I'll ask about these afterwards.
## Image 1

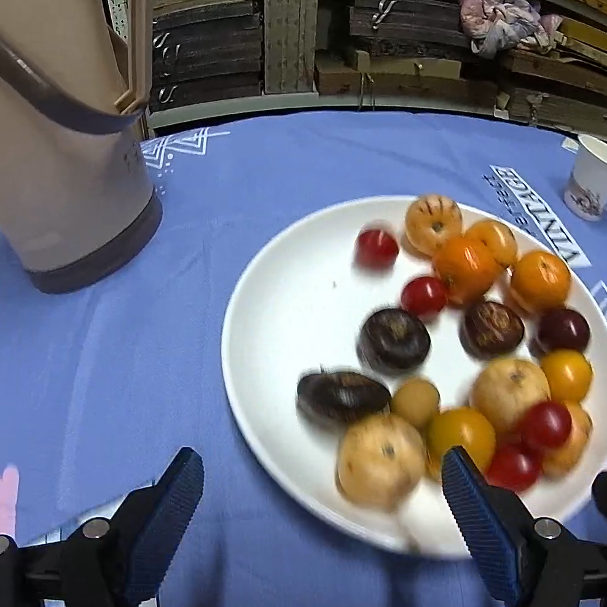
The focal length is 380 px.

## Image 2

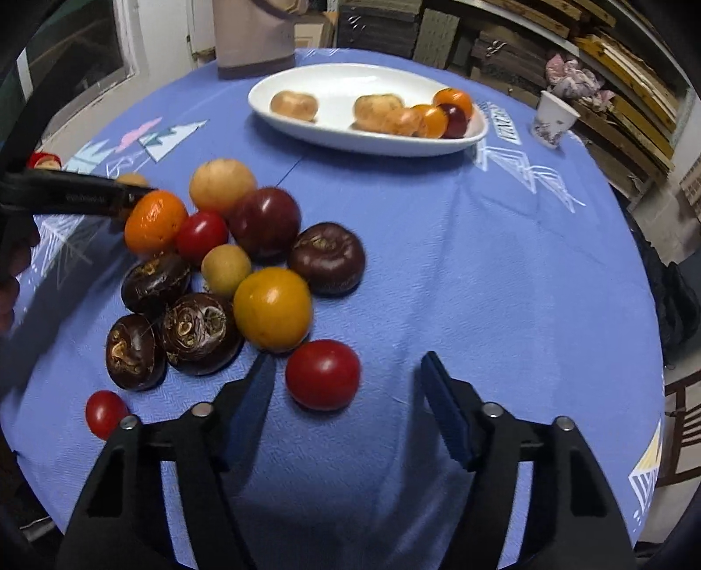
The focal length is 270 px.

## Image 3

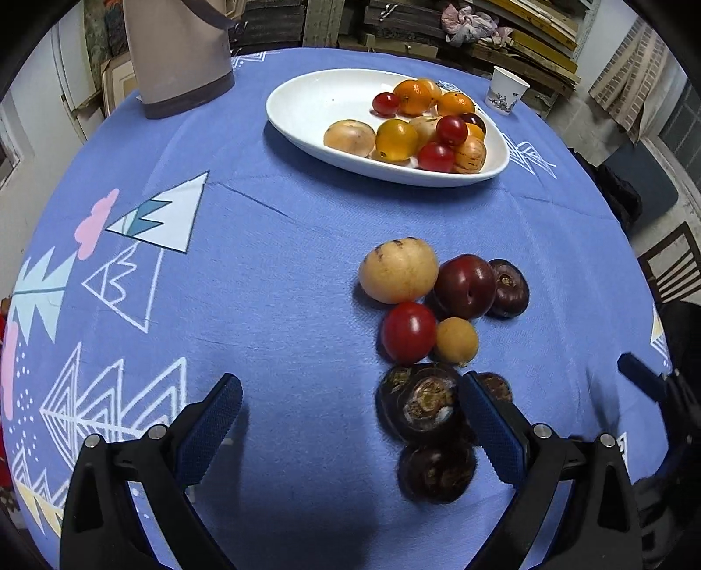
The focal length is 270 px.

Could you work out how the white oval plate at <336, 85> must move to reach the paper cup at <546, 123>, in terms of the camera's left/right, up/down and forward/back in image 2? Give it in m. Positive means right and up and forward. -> 0.326, -0.019, -0.020
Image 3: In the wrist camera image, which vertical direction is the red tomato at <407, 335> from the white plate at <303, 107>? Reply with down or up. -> down
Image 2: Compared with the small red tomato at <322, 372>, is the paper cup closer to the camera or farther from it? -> farther
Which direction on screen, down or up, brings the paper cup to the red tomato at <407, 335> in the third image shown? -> down
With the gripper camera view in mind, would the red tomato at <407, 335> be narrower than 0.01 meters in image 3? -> nope
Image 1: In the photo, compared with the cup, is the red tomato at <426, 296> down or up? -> down
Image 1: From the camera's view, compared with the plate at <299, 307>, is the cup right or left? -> right
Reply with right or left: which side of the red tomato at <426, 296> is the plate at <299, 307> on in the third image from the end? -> left
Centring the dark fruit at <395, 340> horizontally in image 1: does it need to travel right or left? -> left
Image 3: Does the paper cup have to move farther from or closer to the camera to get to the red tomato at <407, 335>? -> closer
